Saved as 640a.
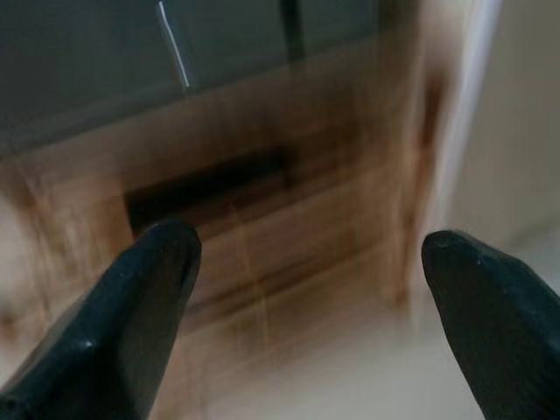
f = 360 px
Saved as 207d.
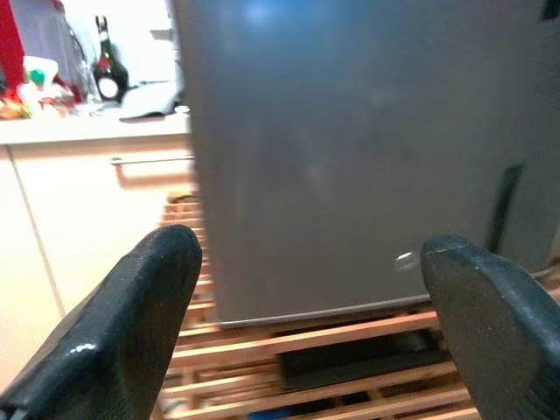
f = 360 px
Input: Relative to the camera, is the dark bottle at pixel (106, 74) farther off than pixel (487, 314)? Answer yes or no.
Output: yes
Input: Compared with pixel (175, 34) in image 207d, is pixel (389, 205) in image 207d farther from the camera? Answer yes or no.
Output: yes
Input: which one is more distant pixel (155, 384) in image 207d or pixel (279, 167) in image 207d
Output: Pixel (279, 167) in image 207d sits farther back.
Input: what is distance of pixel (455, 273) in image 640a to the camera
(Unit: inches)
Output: Maybe 3.3in.
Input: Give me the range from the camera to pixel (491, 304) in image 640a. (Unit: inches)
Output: Looks like 2.8in.
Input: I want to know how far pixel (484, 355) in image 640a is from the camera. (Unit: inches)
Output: Pixel (484, 355) in image 640a sits about 2.9in away.
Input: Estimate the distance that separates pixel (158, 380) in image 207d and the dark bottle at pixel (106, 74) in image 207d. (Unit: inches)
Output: Roughly 41.3in.
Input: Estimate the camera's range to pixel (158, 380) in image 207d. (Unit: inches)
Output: Looks like 3.0in.
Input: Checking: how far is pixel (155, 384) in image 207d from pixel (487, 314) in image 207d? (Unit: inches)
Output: Just about 2.8in.
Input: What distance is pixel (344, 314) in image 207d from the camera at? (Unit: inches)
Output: Looks like 15.3in.
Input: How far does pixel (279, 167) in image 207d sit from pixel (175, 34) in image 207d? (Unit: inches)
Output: About 5.0in.
